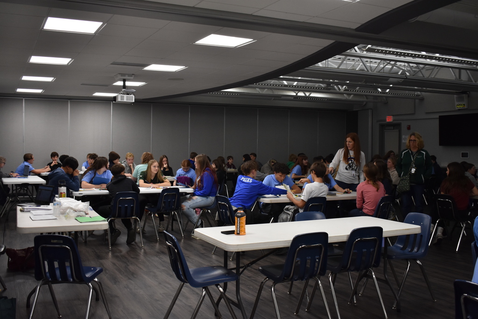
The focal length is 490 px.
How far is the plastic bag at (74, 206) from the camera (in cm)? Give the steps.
Edge pixels: (54, 198), (87, 211)
Physical size ≈ 37.5 cm
Apparent size = sqrt((87 - 54)^2 + (211 - 198)^2) = 35 px
Distance from the camera = focal length * physical size / apparent size = 490 * 37.5 / 35 = 525.0 cm
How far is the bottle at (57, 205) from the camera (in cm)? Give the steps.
Edge pixels: (56, 195), (56, 217)
Physical size ≈ 20.7 cm
Apparent size = 217 - 195 = 22 px
Distance from the camera = focal length * physical size / apparent size = 490 * 20.7 / 22 = 461.0 cm
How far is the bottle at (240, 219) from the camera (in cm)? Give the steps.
Edge pixels: (240, 207), (240, 235)
Physical size ≈ 22.5 cm
Apparent size = 235 - 207 = 28 px
Distance from the camera = focal length * physical size / apparent size = 490 * 22.5 / 28 = 393.8 cm
